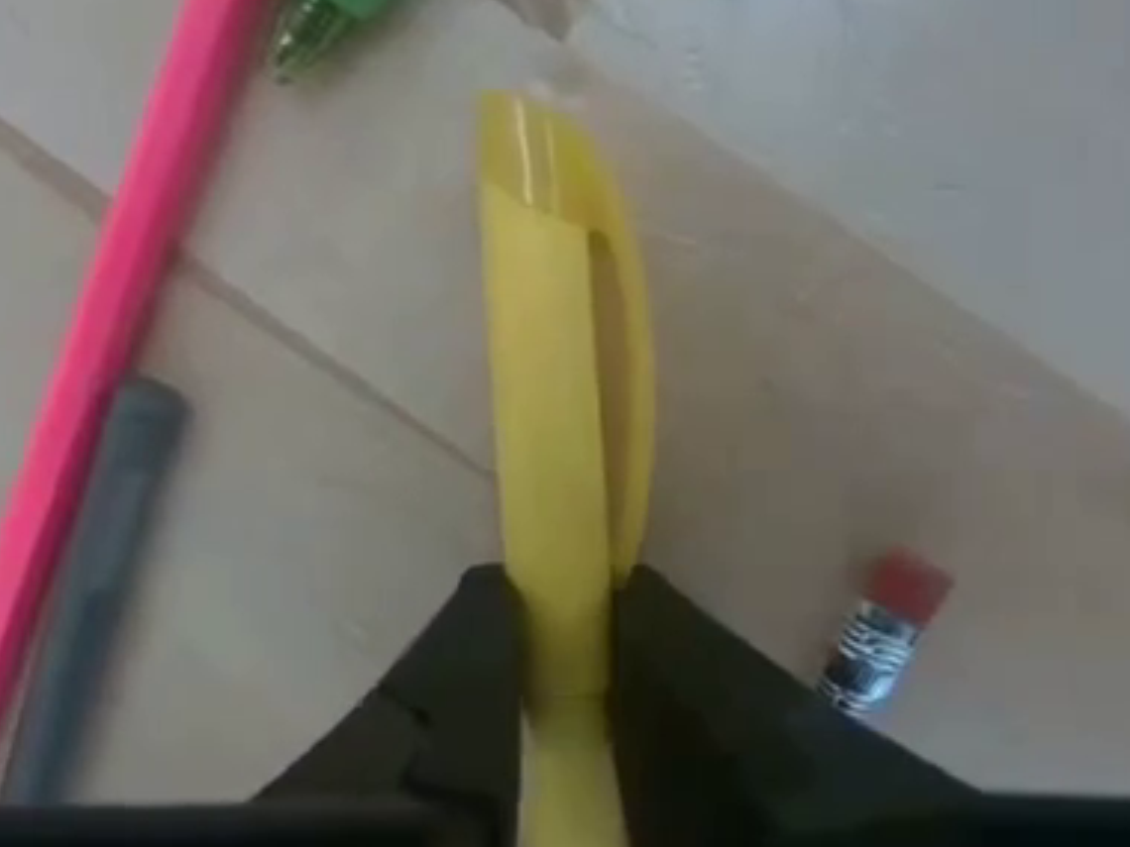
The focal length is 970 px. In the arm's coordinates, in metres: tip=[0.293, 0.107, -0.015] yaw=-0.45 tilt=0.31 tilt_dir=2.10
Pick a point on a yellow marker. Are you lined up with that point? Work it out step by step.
Yellow marker: pixel (572, 503)
Where the gripper would land: (562, 594)
Error right in the picture ≈ 0.002 m
Error up in the picture ≈ 0.014 m
Picture right, in the arm's axes = (cos(yaw), sin(yaw)) = (cos(-0.45), sin(-0.45)) = (0.900, -0.435)
Picture up, in the arm's axes = (-sin(yaw), cos(yaw)) = (0.435, 0.900)
Move = error right · picture right + error up · picture up = 0.002 · (0.900, -0.435) + 0.014 · (0.435, 0.900) = (0.008, 0.012) m
Target = tip + move = (0.293, 0.107) + (0.008, 0.012) = (0.301, 0.119) m
Distance to move = √(0.008² + 0.012²) = 0.014 m
Lined up (within 0.02 m)? 0.014 < 0.02, so yes
